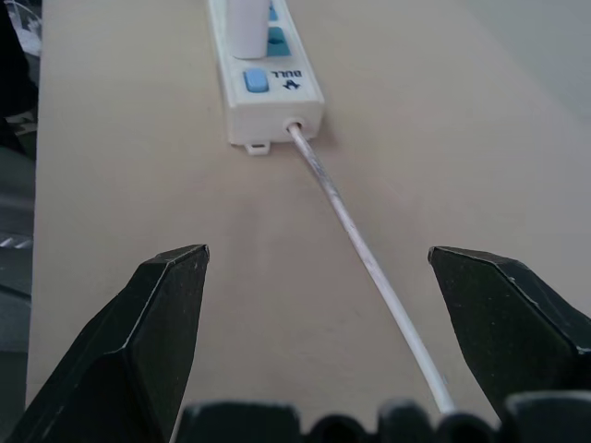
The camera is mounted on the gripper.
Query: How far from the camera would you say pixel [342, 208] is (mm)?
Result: approx. 219 millimeters
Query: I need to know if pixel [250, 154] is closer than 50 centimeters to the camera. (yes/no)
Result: yes
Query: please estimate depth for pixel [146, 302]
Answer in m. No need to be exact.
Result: approx. 0.06 meters
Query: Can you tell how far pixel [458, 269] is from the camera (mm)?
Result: approx. 91 millimeters
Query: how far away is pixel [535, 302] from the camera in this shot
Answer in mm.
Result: approx. 65 millimeters
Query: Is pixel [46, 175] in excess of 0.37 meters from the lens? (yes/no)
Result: no
